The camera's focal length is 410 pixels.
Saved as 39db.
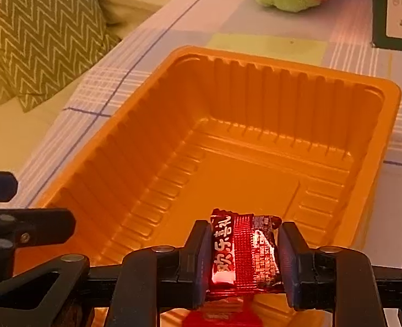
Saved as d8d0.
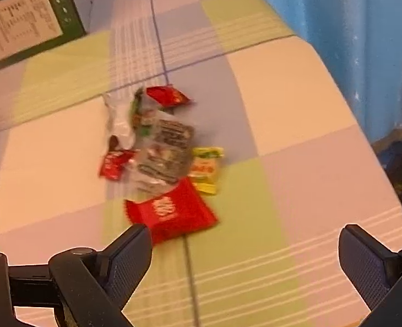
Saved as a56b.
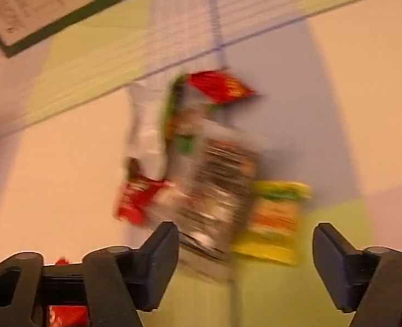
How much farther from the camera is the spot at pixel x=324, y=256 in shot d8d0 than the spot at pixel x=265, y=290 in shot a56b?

3.3 inches

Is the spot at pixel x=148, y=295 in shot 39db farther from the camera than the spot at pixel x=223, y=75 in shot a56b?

no

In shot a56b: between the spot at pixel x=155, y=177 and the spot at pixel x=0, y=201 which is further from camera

the spot at pixel x=0, y=201

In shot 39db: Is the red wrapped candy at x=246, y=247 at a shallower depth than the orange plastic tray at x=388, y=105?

yes

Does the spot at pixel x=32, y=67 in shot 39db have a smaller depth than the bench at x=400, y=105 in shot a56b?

no

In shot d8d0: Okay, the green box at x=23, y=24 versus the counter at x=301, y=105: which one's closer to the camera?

the counter

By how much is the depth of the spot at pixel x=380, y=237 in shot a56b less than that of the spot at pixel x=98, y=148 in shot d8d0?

9.6 inches

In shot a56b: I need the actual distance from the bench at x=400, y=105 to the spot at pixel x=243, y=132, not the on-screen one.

4.1 inches

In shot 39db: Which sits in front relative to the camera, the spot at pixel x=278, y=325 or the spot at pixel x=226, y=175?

the spot at pixel x=278, y=325

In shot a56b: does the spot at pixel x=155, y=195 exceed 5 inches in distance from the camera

yes

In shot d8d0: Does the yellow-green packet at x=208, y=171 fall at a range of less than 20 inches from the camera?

yes

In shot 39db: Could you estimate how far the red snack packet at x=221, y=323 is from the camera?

8.1 inches

